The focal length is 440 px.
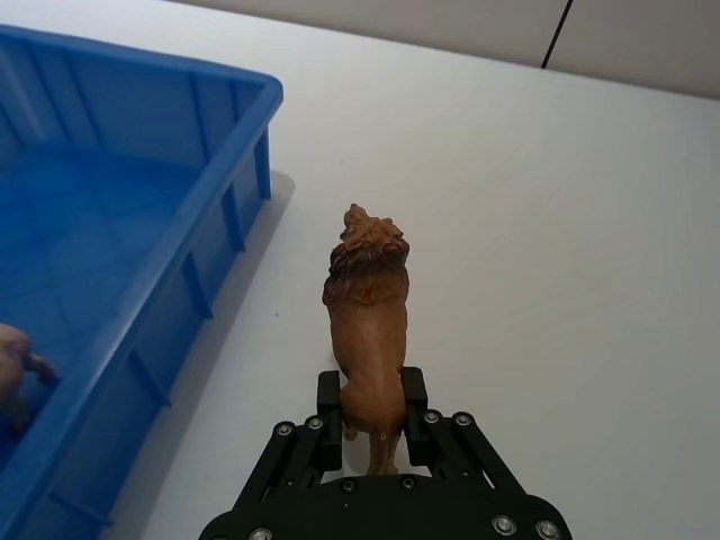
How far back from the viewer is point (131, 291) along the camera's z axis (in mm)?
147

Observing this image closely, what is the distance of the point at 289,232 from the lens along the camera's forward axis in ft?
0.900

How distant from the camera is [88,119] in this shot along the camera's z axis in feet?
0.915

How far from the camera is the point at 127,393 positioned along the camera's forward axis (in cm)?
15.8

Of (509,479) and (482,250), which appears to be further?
(482,250)

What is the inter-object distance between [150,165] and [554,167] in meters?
0.296

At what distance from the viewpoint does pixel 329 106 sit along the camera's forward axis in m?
0.370

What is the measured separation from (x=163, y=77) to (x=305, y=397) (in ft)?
0.639

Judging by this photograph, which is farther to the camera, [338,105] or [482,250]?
[338,105]

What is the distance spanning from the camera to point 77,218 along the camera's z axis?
0.259 meters

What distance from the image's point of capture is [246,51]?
414 millimetres

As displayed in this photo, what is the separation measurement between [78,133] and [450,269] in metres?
0.256

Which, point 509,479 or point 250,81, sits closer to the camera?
point 509,479

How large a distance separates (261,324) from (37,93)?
20.4cm

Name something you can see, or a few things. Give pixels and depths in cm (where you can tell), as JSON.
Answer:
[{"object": "box", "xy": [231, 197]}, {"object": "reddish-brown doll", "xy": [366, 305], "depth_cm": 16.7}]

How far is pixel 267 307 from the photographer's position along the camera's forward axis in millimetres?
237

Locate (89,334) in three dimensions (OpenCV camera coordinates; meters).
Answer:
(-0.132, 0.031, 0.215)

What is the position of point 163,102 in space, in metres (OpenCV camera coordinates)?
(-0.116, -0.100, 0.262)
